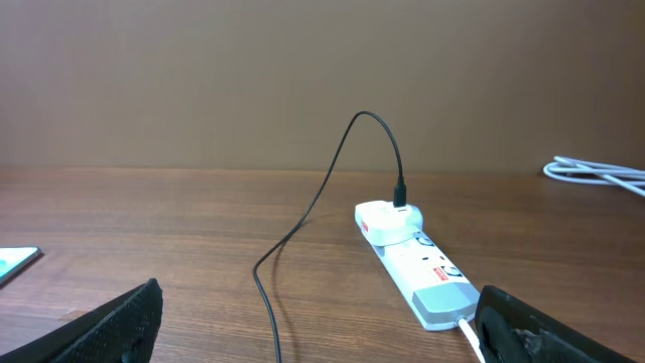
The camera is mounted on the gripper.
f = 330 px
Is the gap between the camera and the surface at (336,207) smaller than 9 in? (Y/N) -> N.
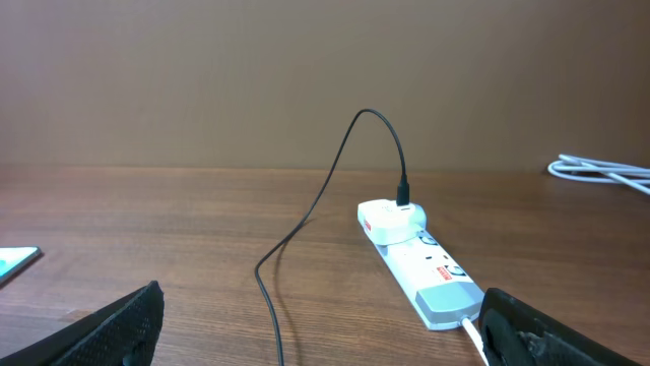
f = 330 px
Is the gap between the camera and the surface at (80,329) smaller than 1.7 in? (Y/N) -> N.
